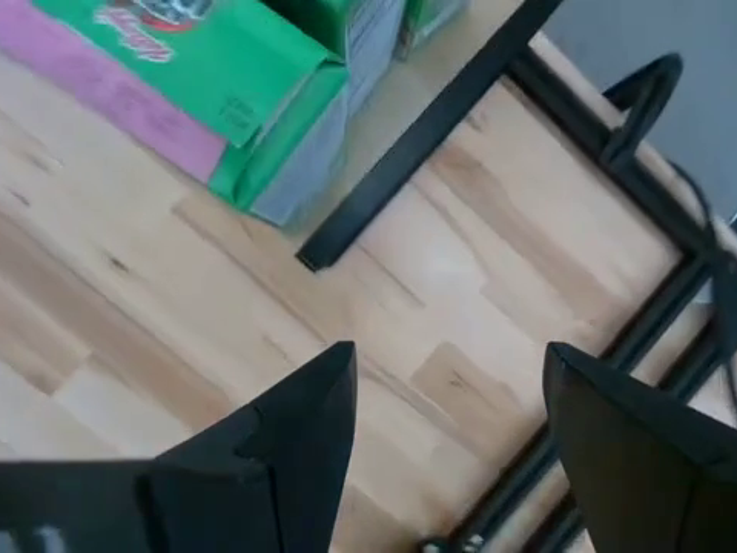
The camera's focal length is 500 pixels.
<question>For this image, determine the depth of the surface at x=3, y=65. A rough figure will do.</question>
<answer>0.36 m.</answer>
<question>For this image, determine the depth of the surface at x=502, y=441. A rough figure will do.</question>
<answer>0.39 m.</answer>
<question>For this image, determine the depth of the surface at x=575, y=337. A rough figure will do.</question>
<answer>0.39 m.</answer>
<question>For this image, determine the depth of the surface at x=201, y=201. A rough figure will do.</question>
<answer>0.37 m.</answer>
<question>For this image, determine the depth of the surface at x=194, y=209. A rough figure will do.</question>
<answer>0.37 m.</answer>
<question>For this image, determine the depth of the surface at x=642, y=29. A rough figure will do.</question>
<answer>1.26 m.</answer>
